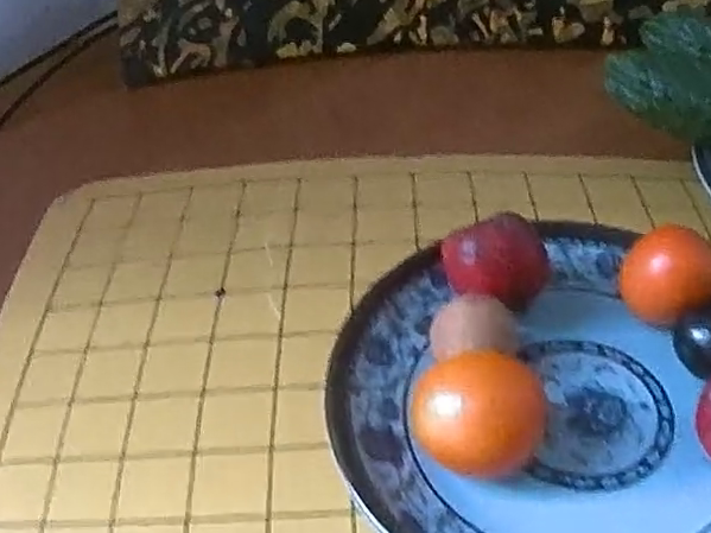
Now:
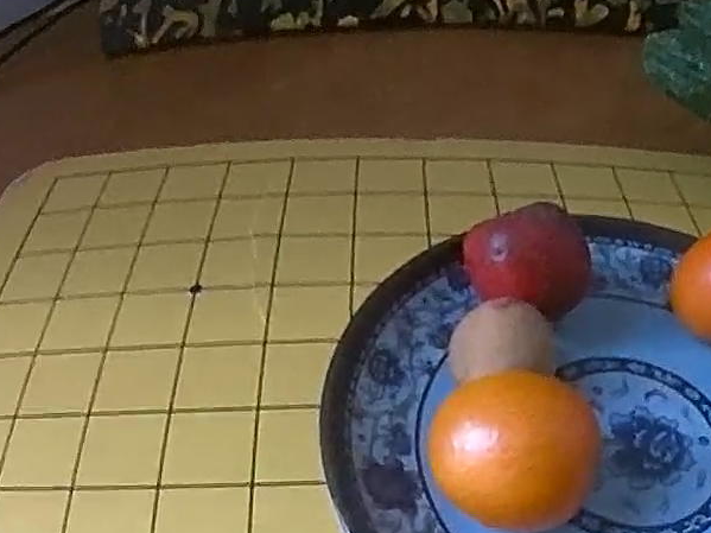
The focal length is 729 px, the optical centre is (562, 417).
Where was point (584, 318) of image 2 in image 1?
[546, 307]
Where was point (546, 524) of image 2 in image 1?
[502, 471]
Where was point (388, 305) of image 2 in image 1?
[380, 301]
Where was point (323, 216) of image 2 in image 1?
[327, 228]
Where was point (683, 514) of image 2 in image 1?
[623, 466]
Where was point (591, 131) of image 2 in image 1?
[563, 142]
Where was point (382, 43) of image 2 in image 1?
[378, 67]
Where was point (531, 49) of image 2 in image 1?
[512, 67]
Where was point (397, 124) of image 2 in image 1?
[390, 143]
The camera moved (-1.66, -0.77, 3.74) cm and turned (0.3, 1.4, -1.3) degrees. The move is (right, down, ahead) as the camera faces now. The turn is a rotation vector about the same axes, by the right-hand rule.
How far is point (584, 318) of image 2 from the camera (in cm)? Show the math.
Same point in image 1: (546, 307)
Lens distortion: small
Without the rotation = (546, 307) rotated by (-0.3, -1.4, 1.3) degrees = (531, 310)
Parallax in x = 531 - 584 = -53 px
Pixels from centre = 531 - 562 = -31 px
Depth = (focal length × move right - pixels from centre × move ahead) / parallax = (729 × (-1.66) - (-31) × 3.74) / (-53) = (-1210.14 - (-115.94)) / (-53) = -1094.2 / (-53) = 20.6 cm
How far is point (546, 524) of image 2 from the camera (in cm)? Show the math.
Same point in image 1: (502, 471)
Lens distortion: small
Without the rotation = (502, 471) rotated by (-0.3, -1.4, 1.3) degrees = (483, 473)
Parallax in x = 483 - 546 = -63 px
Pixels from centre = 483 - 562 = -79 px
Depth = (focal length × move right - pixels from centre × move ahead) / parallax = (729 × (-1.66) - (-79) × 3.74) / (-63) = (-1210.14 - (-295.46)) / (-63) = -914.68 / (-63) = 14.5 cm
